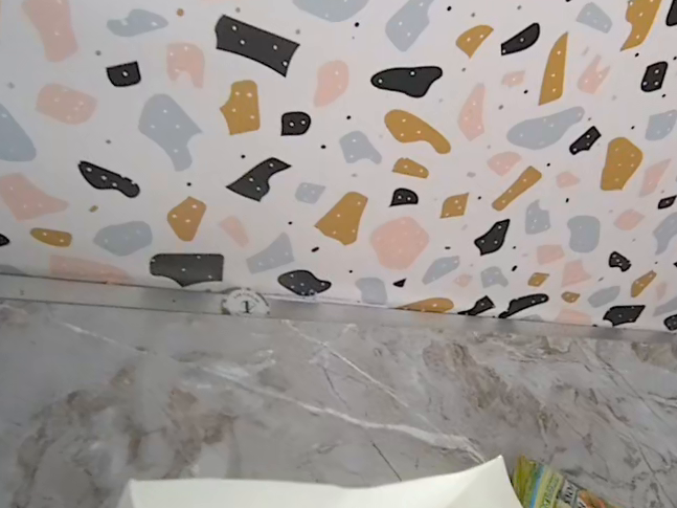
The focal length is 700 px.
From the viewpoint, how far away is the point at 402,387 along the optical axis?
0.584 meters

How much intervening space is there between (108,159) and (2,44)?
93 mm

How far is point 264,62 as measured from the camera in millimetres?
463

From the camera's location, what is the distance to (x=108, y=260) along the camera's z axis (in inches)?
21.82

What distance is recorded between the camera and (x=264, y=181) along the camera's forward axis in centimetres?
53.3

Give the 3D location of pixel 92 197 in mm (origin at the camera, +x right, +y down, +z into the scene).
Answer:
(-165, -35, 510)

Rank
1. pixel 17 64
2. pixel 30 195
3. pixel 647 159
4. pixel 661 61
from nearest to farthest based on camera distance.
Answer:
pixel 17 64, pixel 30 195, pixel 661 61, pixel 647 159

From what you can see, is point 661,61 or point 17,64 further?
point 661,61

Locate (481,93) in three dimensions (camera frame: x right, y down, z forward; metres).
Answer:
(0.110, -0.110, 0.519)

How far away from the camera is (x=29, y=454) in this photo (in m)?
0.439

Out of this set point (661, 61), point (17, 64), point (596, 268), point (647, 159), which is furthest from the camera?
point (596, 268)

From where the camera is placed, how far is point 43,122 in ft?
1.508

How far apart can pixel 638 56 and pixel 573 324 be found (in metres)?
0.317

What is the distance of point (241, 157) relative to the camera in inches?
20.22

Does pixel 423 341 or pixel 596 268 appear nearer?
pixel 423 341

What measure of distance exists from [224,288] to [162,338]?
0.086m

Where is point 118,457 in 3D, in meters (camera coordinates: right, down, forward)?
(-0.135, 0.121, 0.457)

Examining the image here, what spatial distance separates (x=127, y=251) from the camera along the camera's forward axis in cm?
55.2

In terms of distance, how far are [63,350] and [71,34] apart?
192 millimetres

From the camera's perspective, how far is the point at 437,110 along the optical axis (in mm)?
521

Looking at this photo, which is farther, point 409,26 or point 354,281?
point 354,281

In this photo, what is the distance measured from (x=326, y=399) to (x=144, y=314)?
0.147 meters

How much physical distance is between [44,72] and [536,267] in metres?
0.459
